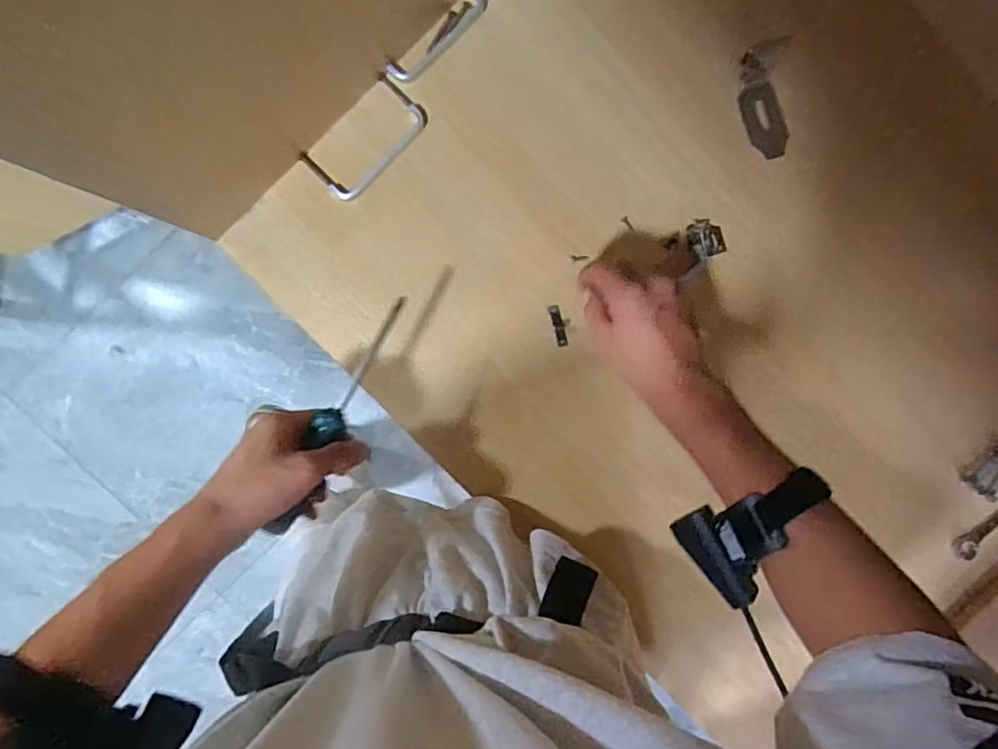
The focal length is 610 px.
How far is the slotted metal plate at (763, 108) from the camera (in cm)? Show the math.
Endpoints: (759, 44), (768, 160)
Real span ~ 10.2 cm
Span in pixels = sqrt((768 - 759)**2 + (160 - 44)**2) = 116 px
Distance = focal length * real span / span in pixels = 610 * 10.2 / 116 = 53.6 cm
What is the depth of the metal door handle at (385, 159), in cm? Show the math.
Endpoints: (322, 183), (410, 96)
Real span ~ 10.6 cm
Span in pixels = sqrt((410 - 322)**2 + (183 - 96)**2) = 124 px
Distance = focal length * real span / span in pixels = 610 * 10.6 / 124 = 52.1 cm
